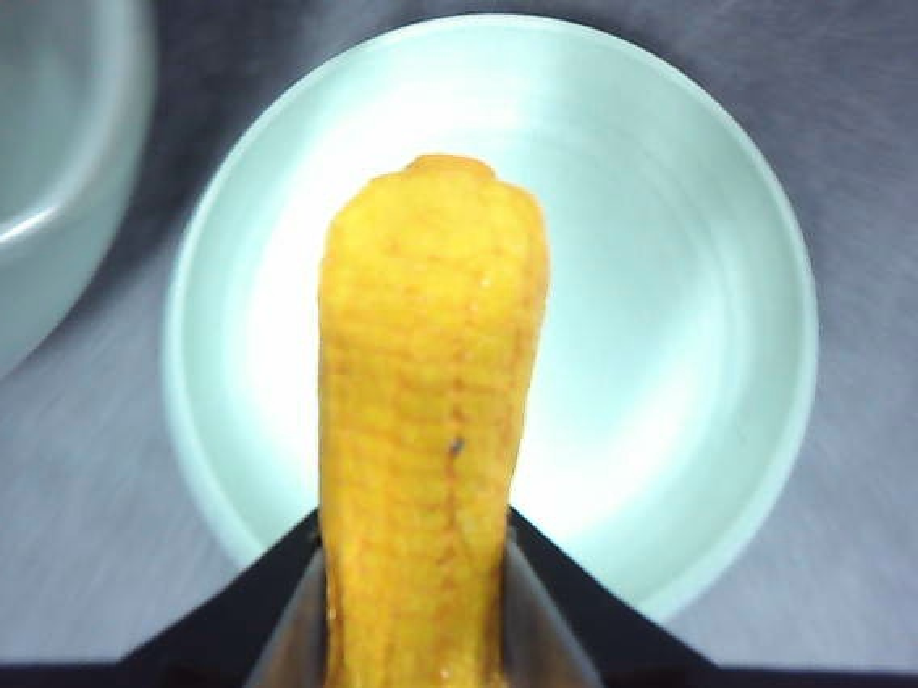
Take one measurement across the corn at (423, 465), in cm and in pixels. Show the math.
Actual size ~ 2.9 cm
Edges: (320, 464), (512, 466)
Apparent size = sqrt((512 - 320)**2 + (466 - 464)**2) = 192 px
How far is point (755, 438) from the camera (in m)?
0.24
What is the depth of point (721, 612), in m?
0.27
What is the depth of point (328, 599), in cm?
11.3
